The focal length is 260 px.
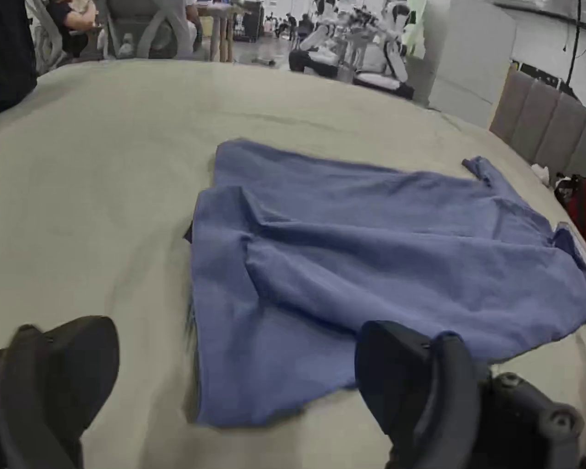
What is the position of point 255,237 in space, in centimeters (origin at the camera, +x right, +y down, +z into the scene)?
(-2.7, 0.2, 19.1)

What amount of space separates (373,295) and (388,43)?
10.334ft

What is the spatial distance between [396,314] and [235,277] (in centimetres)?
11.0

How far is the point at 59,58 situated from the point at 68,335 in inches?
69.80

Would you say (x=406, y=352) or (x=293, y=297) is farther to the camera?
(x=293, y=297)

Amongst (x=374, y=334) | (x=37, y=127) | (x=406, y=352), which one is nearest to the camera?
(x=406, y=352)

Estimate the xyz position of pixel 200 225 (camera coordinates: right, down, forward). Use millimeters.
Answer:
(-67, -6, 182)

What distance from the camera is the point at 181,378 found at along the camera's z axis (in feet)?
0.39

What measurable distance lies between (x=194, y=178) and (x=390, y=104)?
0.73 meters

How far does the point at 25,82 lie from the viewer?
352mm

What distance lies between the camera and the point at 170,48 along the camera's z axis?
0.80 metres

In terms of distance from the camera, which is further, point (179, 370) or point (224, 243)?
point (224, 243)

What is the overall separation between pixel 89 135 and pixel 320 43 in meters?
3.86

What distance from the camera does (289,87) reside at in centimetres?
60.3

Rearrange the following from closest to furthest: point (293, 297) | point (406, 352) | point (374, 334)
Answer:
point (406, 352), point (374, 334), point (293, 297)

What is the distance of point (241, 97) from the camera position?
46.7 centimetres

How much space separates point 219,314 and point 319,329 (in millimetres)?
62

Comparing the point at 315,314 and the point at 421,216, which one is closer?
the point at 315,314

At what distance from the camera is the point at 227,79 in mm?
568

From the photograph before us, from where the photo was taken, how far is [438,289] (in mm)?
199

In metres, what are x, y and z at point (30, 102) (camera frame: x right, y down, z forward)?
(-0.596, -0.297, 0.332)

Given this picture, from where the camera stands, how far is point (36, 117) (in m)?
0.28

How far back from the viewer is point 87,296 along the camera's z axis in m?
0.13
